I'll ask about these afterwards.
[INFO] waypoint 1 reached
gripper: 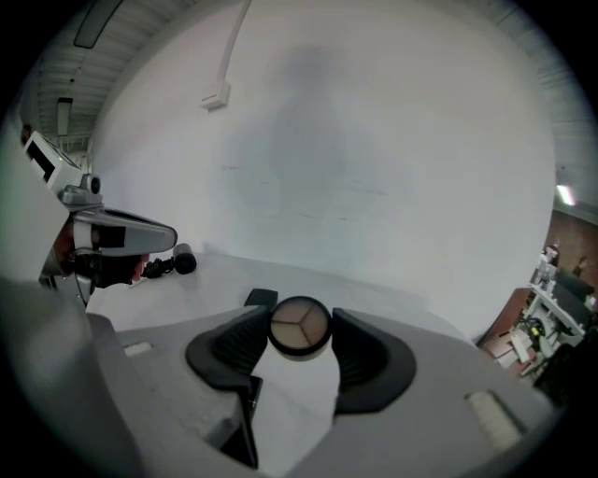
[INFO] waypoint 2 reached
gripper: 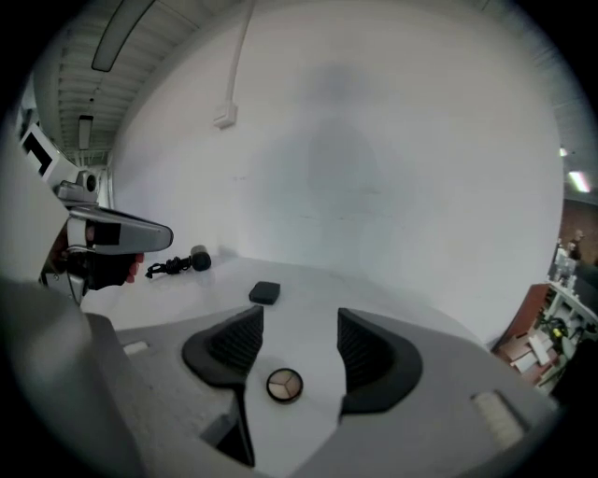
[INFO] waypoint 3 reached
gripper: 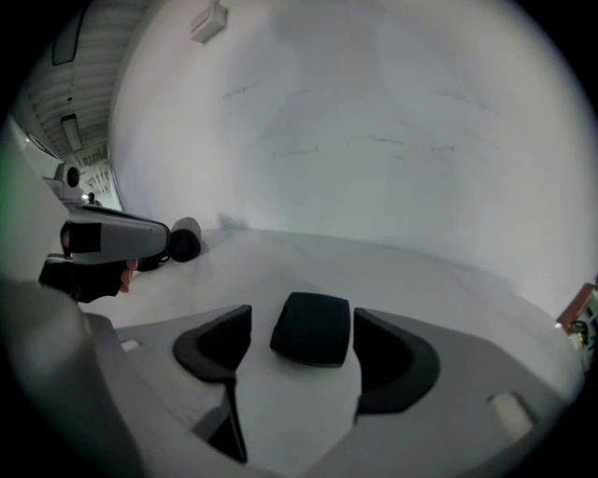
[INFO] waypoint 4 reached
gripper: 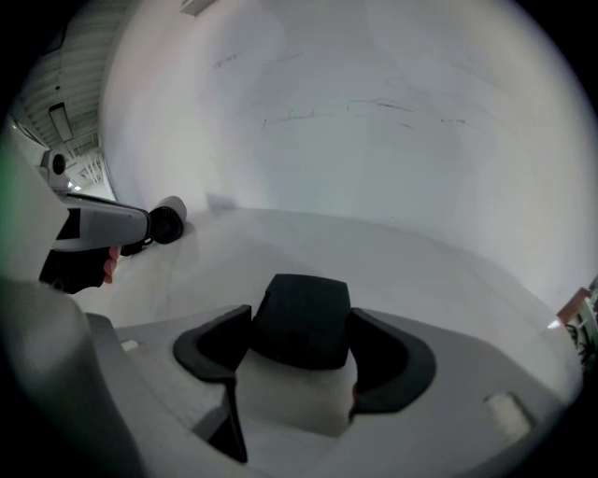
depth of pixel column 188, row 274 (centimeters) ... 15
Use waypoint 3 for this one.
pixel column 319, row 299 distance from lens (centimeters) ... 14
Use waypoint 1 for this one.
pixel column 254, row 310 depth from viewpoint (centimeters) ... 9
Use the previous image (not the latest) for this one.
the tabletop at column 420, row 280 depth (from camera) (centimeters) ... 16
